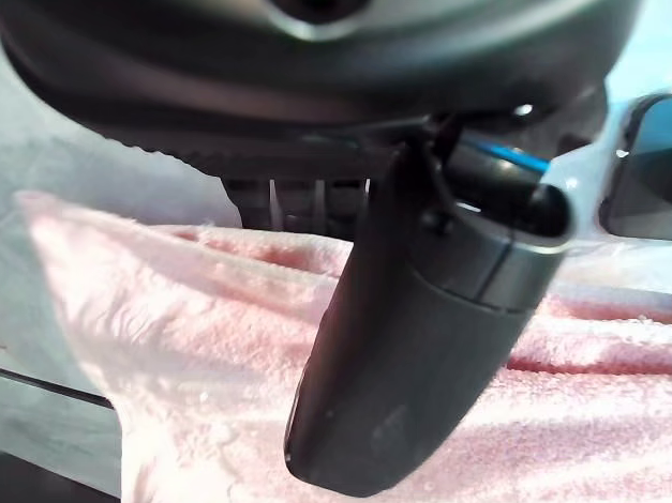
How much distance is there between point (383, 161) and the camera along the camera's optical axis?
68 mm

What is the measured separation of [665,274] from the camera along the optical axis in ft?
0.385

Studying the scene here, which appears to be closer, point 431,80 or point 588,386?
point 431,80

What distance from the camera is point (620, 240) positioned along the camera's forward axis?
0.387 feet

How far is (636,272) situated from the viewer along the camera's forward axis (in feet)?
0.395

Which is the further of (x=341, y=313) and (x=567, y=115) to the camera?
(x=341, y=313)

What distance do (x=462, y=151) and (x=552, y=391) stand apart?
0.127 meters

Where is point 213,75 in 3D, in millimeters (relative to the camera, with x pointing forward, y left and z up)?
(43, 16, 23)

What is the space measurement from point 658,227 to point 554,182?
0.036 metres

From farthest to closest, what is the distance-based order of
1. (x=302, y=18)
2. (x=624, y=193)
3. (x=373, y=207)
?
(x=624, y=193) > (x=373, y=207) > (x=302, y=18)

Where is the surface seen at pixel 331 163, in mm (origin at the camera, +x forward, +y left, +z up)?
(67, 1, 18)

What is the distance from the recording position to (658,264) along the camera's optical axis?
0.117m

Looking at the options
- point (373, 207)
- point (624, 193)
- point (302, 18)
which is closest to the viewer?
point (302, 18)

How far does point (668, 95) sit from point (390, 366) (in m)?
0.118

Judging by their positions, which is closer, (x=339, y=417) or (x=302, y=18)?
(x=302, y=18)

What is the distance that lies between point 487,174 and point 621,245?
4.20 inches

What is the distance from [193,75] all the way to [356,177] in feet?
0.139

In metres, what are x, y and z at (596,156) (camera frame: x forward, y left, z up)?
(0.108, -0.087, 0.032)

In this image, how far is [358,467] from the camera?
0.088m

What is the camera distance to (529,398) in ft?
0.428

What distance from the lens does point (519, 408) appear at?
0.131 m

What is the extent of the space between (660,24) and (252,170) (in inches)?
4.96

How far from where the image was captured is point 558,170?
113mm
